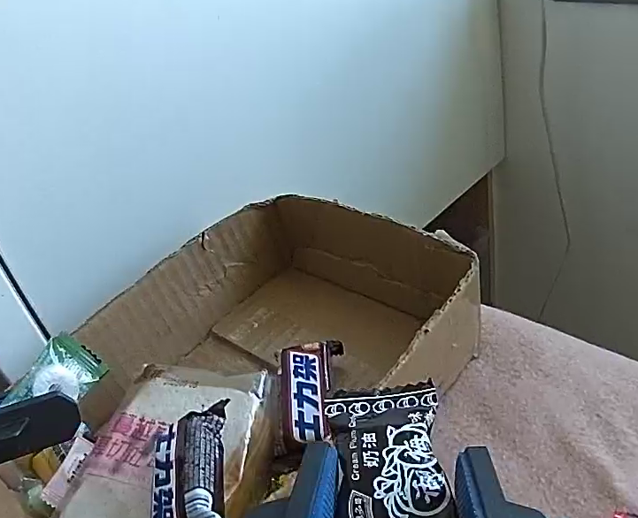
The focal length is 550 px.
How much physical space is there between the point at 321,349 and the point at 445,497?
0.593ft

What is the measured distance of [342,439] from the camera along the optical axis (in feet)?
0.396

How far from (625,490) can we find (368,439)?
161 mm

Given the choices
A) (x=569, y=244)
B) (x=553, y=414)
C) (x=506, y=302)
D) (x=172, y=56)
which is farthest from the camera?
(x=506, y=302)

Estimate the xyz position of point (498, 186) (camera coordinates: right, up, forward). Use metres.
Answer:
(0.257, 0.108, 0.756)

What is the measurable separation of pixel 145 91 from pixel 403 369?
25.3 cm

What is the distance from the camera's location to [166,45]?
34.3cm

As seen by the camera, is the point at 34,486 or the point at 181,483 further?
the point at 34,486

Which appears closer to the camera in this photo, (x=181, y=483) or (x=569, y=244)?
(x=181, y=483)

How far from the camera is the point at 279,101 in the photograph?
43.1 centimetres

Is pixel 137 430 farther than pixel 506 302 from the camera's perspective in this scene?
No

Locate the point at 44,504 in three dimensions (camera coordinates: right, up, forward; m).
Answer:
(-0.154, -0.126, 0.247)

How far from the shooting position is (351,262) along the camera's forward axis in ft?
1.132

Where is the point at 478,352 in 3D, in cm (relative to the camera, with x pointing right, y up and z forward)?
(8.9, -5.2, 29.2)

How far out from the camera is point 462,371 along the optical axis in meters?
0.286

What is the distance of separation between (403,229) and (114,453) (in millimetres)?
191

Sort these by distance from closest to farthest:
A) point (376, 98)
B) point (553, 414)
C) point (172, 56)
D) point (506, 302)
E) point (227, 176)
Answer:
point (553, 414)
point (172, 56)
point (227, 176)
point (376, 98)
point (506, 302)

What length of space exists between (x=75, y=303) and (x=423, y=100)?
0.407m

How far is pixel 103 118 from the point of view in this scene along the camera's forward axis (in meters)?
0.327

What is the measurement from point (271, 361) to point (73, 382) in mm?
149

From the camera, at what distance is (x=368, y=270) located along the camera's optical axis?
1.102ft

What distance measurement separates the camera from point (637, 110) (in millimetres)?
540

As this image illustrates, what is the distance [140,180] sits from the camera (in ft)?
1.182
